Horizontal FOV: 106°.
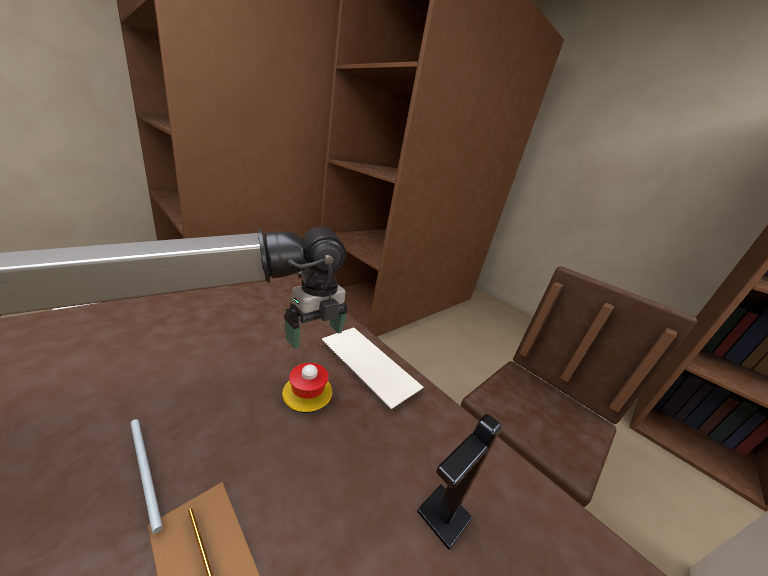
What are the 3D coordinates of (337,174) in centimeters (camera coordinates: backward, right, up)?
(-217.8, -34.8, 84.9)

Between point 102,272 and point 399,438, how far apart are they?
1.925ft

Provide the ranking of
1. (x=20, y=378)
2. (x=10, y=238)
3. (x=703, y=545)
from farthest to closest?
1. (x=10, y=238)
2. (x=703, y=545)
3. (x=20, y=378)

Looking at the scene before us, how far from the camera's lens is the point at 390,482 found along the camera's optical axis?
54.0 centimetres

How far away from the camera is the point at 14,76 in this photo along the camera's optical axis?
6.018ft

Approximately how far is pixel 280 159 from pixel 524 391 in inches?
76.58

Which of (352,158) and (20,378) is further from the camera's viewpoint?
(352,158)

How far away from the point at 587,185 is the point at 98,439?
3184 mm

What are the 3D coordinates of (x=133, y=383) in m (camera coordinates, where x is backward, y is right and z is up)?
(-0.626, -0.538, -0.205)

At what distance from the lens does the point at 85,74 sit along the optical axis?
2.017 meters

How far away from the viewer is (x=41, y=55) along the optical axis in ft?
6.124

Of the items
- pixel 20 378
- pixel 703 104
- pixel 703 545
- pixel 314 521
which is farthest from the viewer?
pixel 703 104

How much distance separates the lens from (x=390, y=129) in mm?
2321

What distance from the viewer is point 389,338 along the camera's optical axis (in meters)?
2.201

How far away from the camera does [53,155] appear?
2.079 m

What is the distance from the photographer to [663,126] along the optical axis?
2093mm

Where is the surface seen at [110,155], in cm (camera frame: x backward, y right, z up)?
(-226.9, -213.2, 103.3)

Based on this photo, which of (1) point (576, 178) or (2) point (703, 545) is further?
(1) point (576, 178)

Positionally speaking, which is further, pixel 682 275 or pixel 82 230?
pixel 82 230

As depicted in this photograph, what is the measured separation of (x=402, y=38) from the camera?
2051mm

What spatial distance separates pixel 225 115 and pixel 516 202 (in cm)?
256.2

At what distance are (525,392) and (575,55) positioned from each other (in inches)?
109.41

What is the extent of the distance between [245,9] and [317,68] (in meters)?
0.454
